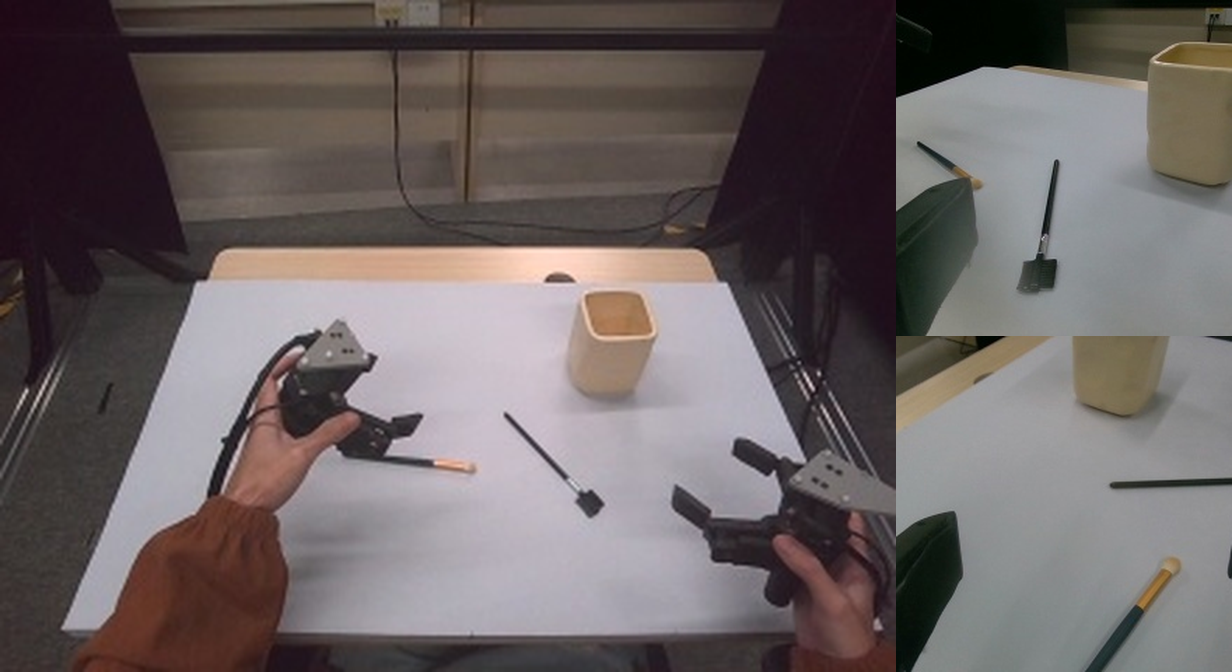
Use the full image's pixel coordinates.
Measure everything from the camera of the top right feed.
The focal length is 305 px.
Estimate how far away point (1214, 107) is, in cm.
23.4
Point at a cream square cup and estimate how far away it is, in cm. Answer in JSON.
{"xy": [1201, 111], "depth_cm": 24.0}
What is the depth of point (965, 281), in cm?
21.6
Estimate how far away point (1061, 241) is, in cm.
24.2
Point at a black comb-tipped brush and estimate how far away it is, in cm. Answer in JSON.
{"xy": [1043, 228], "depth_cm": 25.0}
